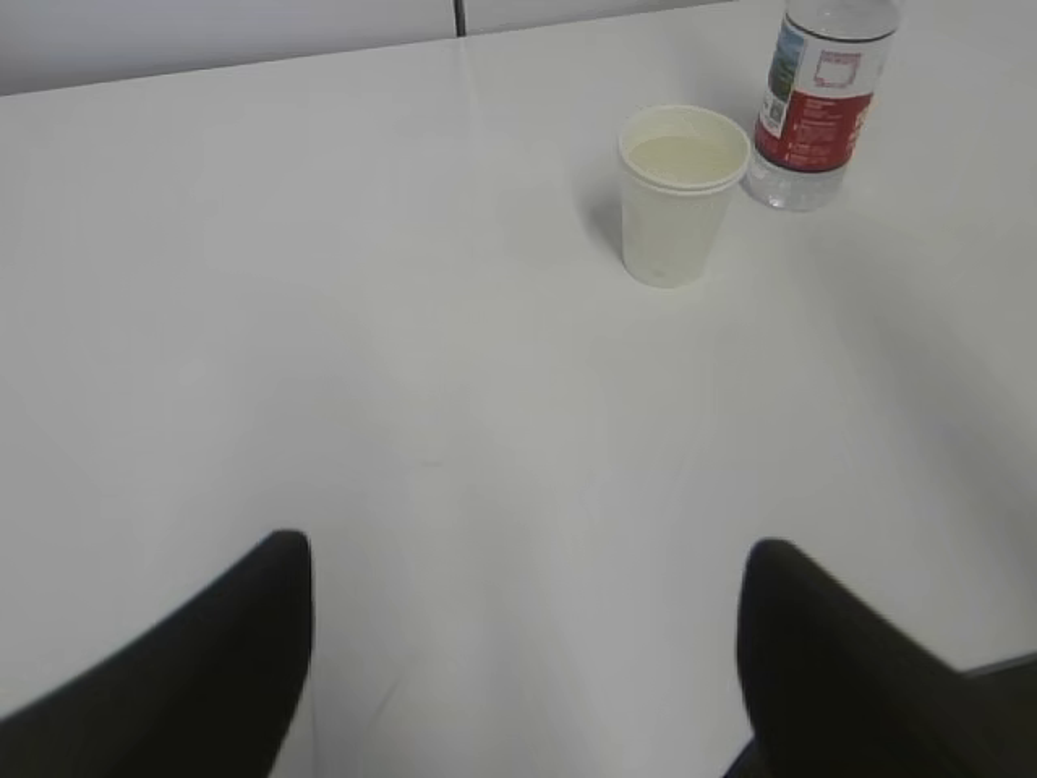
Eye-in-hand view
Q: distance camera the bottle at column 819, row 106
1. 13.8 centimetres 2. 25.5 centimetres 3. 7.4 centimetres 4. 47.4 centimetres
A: 4
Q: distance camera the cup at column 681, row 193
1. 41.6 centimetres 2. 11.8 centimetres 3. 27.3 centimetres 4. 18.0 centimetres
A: 1
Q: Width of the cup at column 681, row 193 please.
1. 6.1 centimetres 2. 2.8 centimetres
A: 1
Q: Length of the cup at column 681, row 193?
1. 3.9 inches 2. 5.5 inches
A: 1
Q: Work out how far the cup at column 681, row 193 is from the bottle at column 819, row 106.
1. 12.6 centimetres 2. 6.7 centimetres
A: 1
